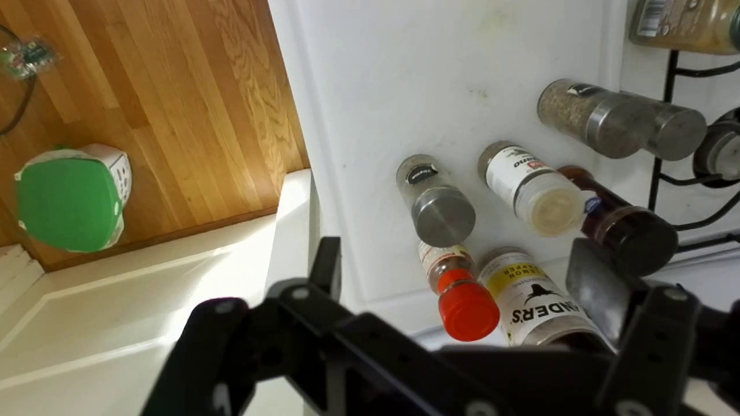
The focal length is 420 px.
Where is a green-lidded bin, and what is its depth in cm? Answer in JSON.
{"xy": [66, 199], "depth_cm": 111.5}
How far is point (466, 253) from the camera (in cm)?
38.1
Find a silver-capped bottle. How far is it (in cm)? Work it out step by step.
Position in the image: (434, 199)
Opposite edges: (410, 210), (460, 190)
Size in the image = sqrt((460 - 410)**2 + (210 - 190)**2) = 54 px
Physical size ~ 3.9 cm
Depth = focal length * physical size / size in the image = 420 * 3.9 / 54 = 30.3 cm
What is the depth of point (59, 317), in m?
1.189
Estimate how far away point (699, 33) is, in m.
0.326
